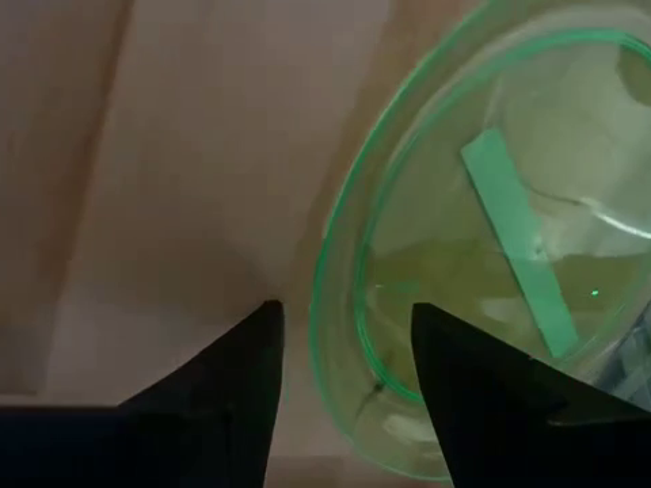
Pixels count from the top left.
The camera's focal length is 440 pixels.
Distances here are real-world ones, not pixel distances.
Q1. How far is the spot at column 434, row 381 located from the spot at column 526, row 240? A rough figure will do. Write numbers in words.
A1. Six centimetres

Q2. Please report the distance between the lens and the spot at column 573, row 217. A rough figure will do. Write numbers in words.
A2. Thirteen centimetres

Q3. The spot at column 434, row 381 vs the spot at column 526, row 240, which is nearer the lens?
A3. The spot at column 434, row 381

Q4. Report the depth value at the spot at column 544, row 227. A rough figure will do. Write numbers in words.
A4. Thirteen centimetres

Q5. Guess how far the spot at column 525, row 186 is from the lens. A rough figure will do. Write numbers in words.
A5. Twelve centimetres

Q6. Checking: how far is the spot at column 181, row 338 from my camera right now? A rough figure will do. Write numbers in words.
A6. Ten centimetres

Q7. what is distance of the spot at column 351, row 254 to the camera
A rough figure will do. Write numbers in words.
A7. Eleven centimetres

